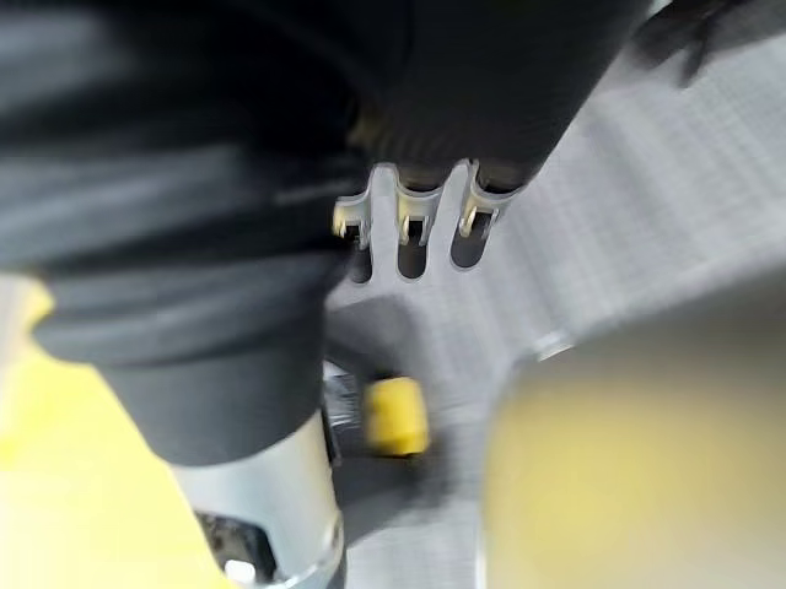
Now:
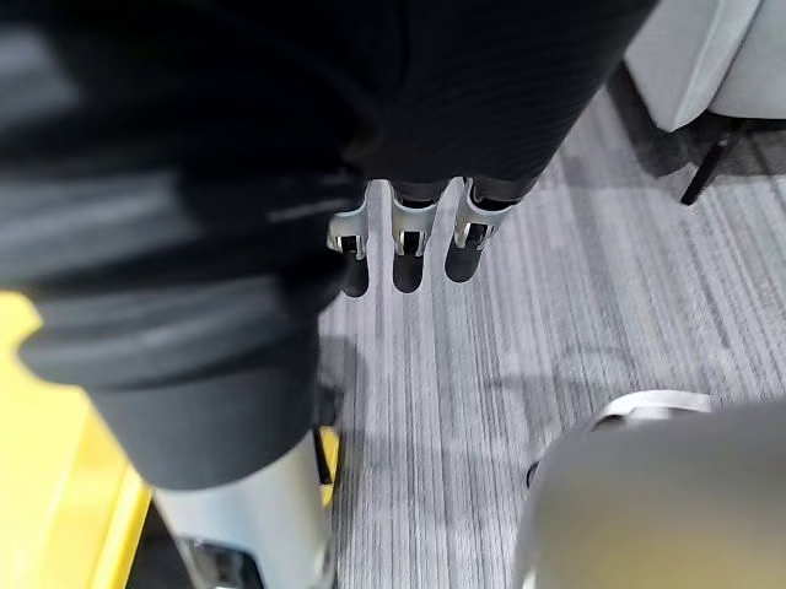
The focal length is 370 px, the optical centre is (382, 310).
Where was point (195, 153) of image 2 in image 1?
on the gripper
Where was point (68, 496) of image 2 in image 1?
hidden
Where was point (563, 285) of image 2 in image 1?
[586, 190]
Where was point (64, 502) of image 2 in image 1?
hidden
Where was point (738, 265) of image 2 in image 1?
[752, 127]
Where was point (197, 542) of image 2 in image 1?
on the gripper
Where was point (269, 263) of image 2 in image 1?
on the gripper
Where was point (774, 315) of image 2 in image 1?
out of view
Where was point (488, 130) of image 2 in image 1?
on the gripper
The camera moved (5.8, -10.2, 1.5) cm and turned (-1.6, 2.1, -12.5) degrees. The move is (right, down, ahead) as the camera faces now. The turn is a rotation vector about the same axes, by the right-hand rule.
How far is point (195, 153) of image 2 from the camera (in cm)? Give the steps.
In image 1: it moves with the camera, so can't triangulate
Depth ≈ 3.9 cm
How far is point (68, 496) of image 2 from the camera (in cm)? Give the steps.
In image 1: hidden, so can't triangulate
Depth ≈ 23.0 cm
